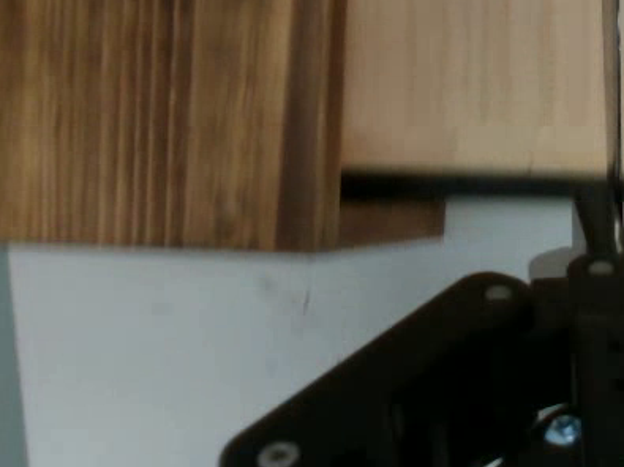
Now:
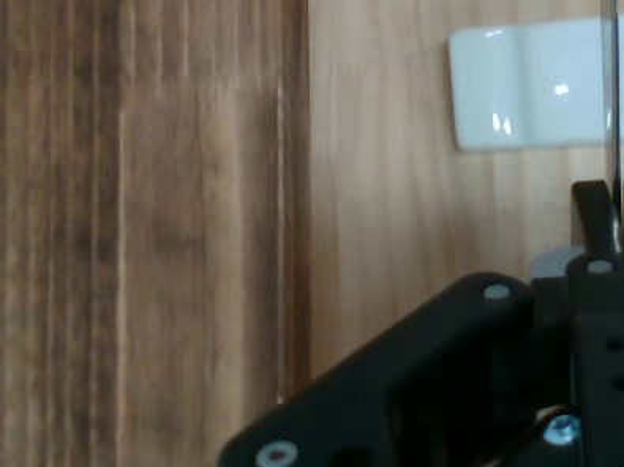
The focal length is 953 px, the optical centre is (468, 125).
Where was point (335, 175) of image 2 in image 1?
out of view
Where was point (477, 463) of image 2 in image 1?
moved
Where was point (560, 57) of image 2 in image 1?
out of view
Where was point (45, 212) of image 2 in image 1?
out of view
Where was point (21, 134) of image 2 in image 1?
out of view
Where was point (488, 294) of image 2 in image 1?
on the gripper
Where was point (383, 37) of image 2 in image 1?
out of view
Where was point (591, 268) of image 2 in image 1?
on the gripper
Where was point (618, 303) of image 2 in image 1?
on the gripper
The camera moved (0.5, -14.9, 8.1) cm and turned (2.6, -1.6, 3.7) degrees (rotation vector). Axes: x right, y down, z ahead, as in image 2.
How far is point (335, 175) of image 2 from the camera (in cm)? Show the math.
Same point in image 1: out of view, so can't triangulate
Depth by eye ≈ 36.2 cm
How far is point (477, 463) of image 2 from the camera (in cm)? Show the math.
Same point in image 1: it moved, so can't triangulate
Depth by eye ≈ 14.1 cm
